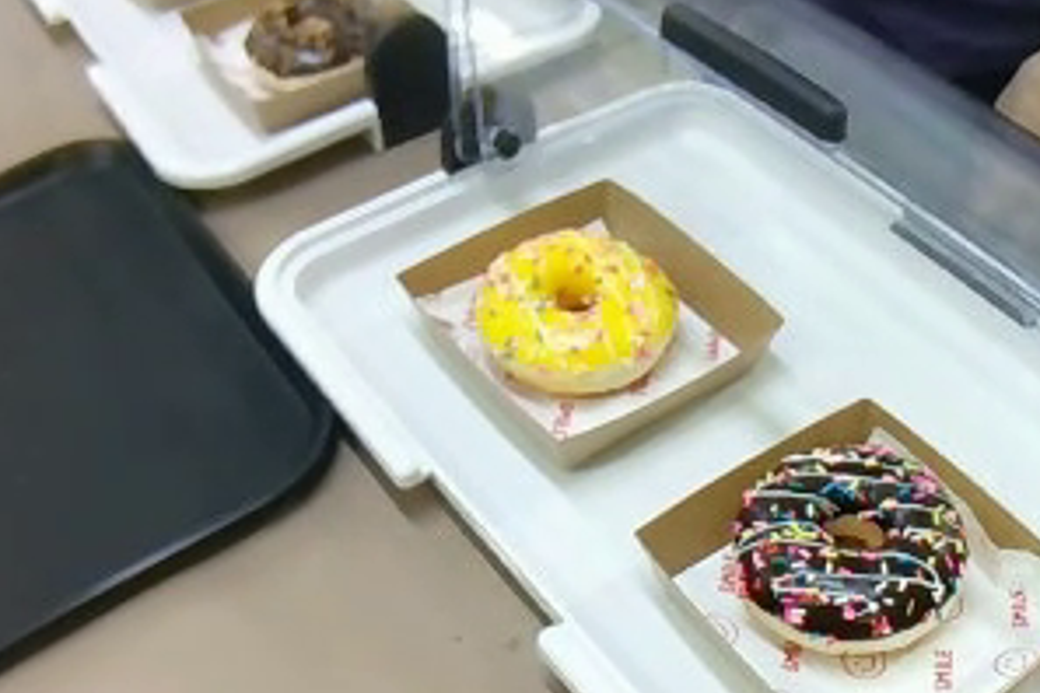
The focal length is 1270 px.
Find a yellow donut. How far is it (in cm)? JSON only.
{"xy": [572, 309], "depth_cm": 59.5}
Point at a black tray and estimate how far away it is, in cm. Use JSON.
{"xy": [36, 390], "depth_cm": 58.7}
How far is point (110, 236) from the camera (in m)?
0.665
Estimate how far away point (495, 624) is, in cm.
50.6
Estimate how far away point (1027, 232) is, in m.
0.406
